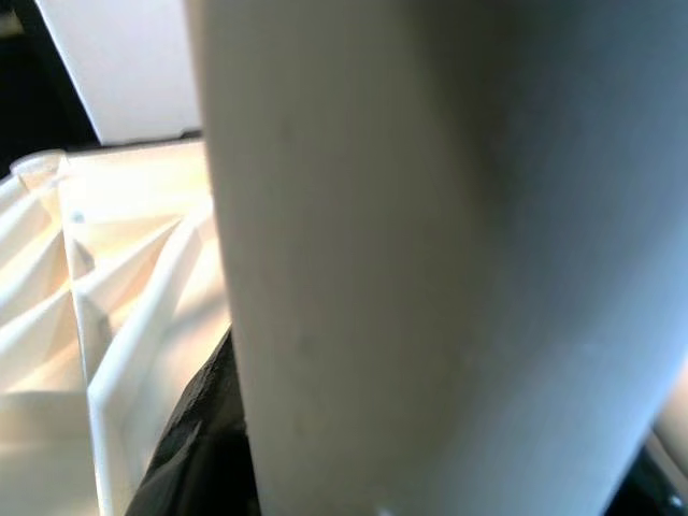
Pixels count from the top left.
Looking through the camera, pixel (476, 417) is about 2.2 inches away.
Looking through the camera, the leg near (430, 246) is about 1.9 inches away.
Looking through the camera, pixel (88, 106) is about 25.7 inches away.
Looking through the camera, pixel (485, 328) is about 2.0 inches away.
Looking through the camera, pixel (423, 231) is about 1.9 inches away.
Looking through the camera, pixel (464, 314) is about 2.0 inches away.
